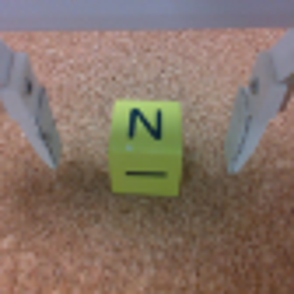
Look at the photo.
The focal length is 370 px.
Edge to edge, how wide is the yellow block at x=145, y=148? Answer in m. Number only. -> 0.032
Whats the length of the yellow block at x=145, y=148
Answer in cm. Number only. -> 4.7
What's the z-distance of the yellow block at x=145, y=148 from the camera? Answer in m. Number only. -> 0.170
